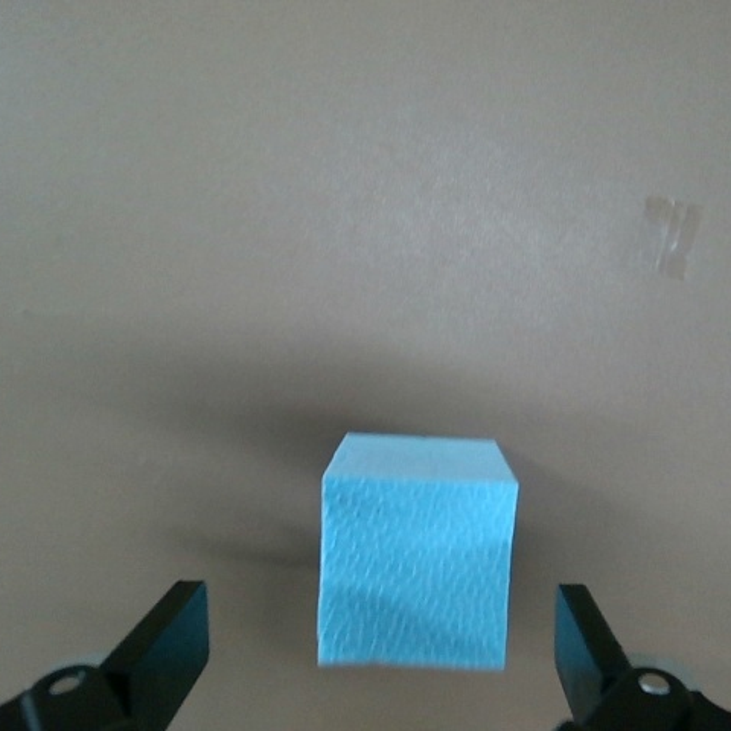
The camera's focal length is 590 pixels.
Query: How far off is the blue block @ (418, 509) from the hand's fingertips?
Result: 2.5 cm
